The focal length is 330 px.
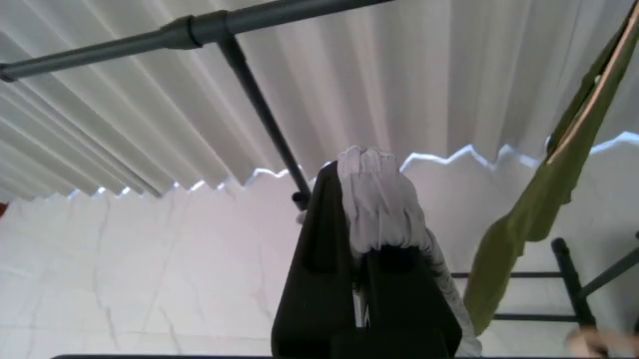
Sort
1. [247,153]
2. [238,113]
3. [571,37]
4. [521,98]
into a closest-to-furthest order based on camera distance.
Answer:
[571,37] < [521,98] < [238,113] < [247,153]

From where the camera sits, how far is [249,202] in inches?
65.39

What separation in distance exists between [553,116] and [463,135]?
1.038ft

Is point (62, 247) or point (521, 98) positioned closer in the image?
point (521, 98)

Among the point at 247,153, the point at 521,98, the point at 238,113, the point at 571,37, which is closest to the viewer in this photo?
the point at 571,37

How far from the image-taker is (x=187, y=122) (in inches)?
54.23

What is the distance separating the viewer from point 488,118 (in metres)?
1.238

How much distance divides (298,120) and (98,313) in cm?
129.8

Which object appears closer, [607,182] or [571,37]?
[571,37]

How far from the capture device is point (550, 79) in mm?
1057

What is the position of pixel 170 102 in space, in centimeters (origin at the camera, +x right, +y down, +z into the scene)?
(-59.8, -32.4, 131.2)

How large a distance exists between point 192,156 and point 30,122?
710 millimetres

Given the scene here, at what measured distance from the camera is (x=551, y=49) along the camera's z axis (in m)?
0.978

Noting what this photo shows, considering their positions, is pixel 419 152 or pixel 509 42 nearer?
pixel 509 42

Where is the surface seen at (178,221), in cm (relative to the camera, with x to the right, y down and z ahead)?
(-73.6, 21.8, 171.3)

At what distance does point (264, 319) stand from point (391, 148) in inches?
35.57

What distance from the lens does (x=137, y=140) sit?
152.5 cm

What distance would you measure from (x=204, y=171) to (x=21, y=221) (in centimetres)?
135.9

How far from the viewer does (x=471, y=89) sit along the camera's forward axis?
1155 mm

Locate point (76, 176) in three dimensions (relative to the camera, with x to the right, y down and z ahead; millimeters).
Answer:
(-1360, -29, 1808)

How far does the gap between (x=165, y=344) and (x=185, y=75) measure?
3.612 feet

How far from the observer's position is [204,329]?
52.91 inches

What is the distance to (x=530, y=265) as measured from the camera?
1.143 m
